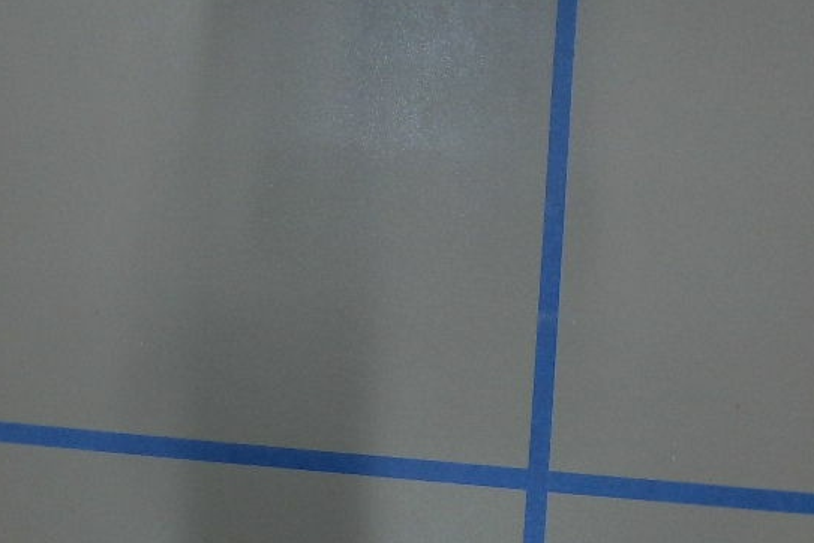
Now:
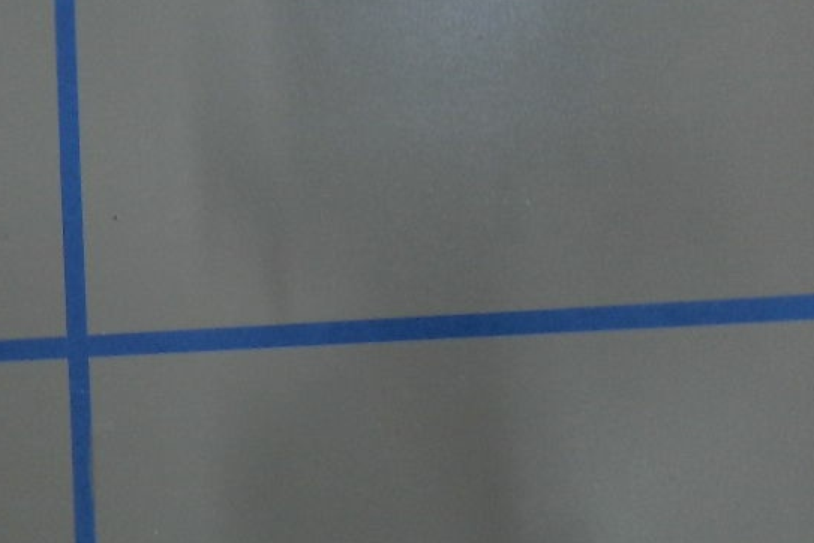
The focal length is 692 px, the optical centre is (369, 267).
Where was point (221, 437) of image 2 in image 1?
out of view
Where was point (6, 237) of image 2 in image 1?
out of view
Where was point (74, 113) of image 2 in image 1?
out of view
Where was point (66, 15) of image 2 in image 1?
out of view
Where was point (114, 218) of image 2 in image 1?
out of view
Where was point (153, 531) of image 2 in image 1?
out of view
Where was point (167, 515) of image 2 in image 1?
out of view
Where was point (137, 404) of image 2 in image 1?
out of view
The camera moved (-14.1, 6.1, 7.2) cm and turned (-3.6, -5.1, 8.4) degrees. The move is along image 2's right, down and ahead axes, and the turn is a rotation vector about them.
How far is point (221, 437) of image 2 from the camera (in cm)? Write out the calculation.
In image 1: out of view, so can't triangulate
Estimated depth ≈ 29.8 cm
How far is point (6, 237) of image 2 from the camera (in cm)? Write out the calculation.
In image 1: out of view, so can't triangulate
Estimated depth ≈ 31.3 cm
